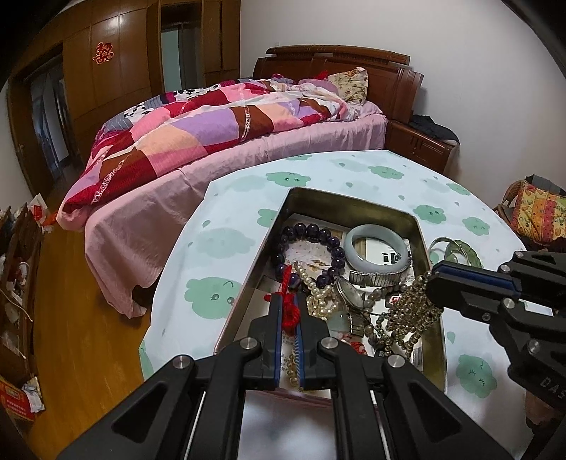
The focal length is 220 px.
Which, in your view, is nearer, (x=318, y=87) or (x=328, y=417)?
(x=328, y=417)

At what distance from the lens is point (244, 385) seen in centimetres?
6.6

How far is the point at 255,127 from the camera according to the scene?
2.692 ft

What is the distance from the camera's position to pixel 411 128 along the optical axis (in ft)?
4.096

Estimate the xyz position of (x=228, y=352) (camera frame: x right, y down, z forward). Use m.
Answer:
(-0.021, 0.041, 0.073)

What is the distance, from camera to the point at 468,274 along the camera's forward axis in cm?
8.3

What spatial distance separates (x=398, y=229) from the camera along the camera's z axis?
0.229 metres

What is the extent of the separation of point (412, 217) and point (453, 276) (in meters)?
0.141

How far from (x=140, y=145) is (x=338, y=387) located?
881 millimetres

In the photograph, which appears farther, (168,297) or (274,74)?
(274,74)

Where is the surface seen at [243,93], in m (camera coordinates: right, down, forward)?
(-0.239, -0.846, 1.002)

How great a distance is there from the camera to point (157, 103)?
50.09 inches

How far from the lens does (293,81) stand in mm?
1630

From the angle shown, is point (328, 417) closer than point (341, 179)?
Yes

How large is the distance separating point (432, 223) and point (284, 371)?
285 mm

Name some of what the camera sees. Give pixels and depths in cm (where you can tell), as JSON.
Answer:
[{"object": "brassy bead chain", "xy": [410, 311]}, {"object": "purple bead bracelet", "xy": [311, 248]}, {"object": "pearl strand", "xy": [318, 297]}, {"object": "metal tin", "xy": [350, 201], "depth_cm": 22.8}]

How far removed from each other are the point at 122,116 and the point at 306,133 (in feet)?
4.759

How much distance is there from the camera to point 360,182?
1.087 feet
